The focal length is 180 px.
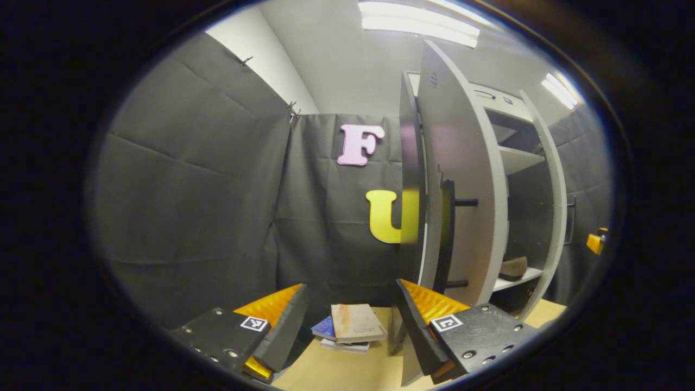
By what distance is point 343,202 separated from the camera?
3.333ft

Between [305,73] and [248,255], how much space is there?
2.61m

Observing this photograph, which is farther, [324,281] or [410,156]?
[324,281]

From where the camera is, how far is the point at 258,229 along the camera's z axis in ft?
2.72

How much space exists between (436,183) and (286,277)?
0.99m

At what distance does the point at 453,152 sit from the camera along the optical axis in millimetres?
235

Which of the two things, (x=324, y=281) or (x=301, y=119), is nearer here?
(x=324, y=281)

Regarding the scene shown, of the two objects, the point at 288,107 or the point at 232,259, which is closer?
the point at 232,259

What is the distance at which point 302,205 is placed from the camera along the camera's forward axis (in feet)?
3.30

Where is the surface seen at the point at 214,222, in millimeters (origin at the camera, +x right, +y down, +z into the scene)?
(-577, 123, 577)

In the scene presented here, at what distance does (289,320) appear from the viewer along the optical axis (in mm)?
83

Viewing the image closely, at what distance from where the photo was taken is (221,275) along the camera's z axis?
1.797 feet

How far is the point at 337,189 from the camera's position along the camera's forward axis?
1039 mm

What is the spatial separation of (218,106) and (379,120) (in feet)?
3.53

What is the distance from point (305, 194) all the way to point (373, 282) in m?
0.72

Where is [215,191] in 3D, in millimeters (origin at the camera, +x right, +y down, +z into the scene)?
(-579, -31, 590)

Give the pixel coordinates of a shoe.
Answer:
(513,267)

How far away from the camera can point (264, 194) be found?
89.7cm
